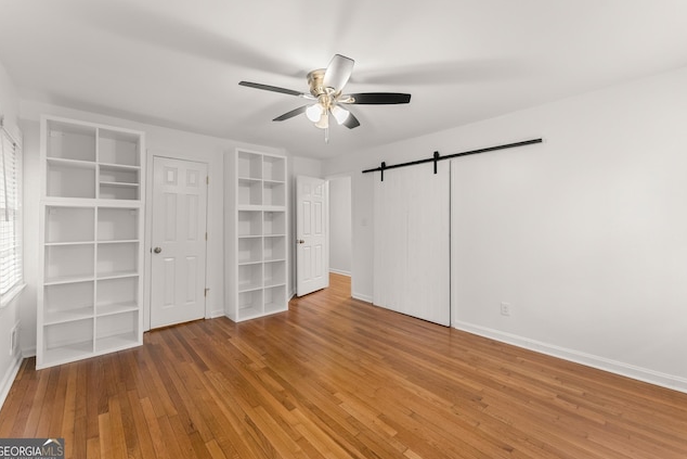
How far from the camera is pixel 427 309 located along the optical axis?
3.97m

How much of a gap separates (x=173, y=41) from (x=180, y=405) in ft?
8.25

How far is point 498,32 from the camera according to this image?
1852 mm

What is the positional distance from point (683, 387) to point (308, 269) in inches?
176

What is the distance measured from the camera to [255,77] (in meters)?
2.42

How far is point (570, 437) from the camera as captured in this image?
1838 millimetres

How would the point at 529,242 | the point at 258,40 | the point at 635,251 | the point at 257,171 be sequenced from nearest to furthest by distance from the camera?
the point at 258,40 → the point at 635,251 → the point at 529,242 → the point at 257,171

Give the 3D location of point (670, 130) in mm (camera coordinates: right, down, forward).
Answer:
(2621, -791, 2380)

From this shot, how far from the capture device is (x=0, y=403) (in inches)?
82.4

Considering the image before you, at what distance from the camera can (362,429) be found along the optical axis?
1.91m

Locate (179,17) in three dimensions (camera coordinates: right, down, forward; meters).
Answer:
(-0.96, -1.23, 1.71)

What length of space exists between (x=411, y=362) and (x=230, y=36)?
9.83 feet

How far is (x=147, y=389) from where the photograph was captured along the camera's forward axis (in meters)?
2.33

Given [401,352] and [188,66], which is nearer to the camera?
[188,66]

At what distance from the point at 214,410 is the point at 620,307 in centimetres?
344

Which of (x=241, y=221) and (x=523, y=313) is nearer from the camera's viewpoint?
(x=523, y=313)

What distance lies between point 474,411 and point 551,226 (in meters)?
1.97

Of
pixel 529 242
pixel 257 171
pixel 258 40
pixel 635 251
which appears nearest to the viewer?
pixel 258 40

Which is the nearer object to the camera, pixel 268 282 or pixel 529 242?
pixel 529 242

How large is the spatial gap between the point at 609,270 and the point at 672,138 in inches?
45.7

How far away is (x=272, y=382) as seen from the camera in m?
2.45

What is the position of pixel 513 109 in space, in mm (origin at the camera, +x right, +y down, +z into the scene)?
(1778, -1262, 3104)

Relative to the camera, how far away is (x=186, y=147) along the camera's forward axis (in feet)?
12.7
